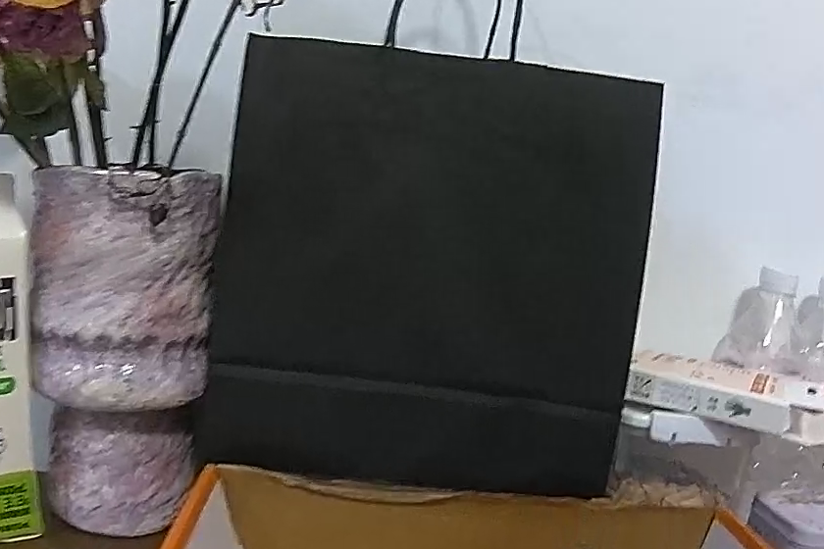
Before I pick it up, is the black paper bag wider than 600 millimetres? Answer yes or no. No.
